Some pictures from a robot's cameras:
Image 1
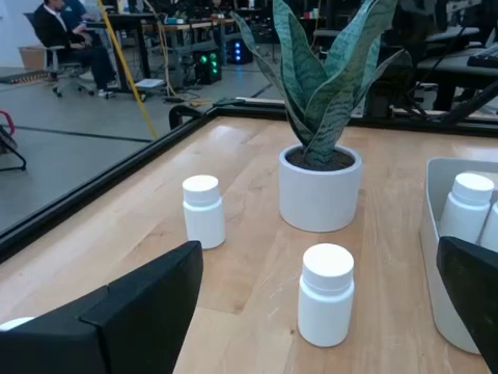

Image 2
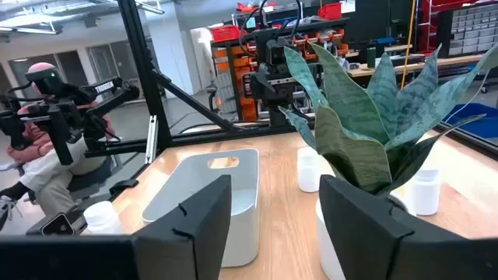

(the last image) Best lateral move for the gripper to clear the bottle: right.
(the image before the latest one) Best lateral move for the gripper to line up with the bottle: right.
